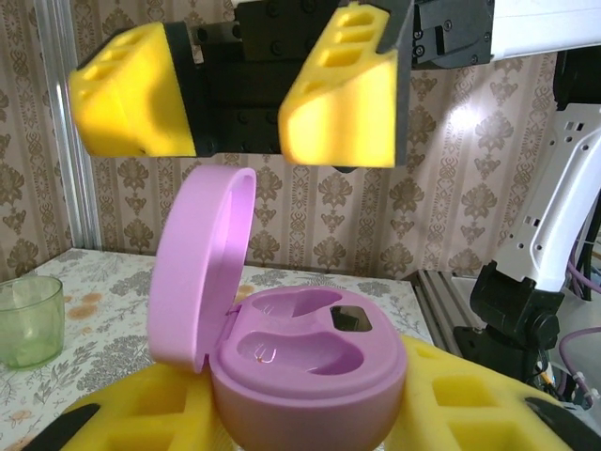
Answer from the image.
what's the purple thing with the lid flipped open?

It looks like an earbud charging case with nothing in its slots.

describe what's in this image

Yellow gripper fingers hold an open purple case over a table with a floral covering, with a second yellow-fingered gripper above it, a green cup on the left and patterned wallpaper behind.

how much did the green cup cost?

Can't tell from a photo.

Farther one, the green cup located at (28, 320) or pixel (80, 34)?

pixel (80, 34)

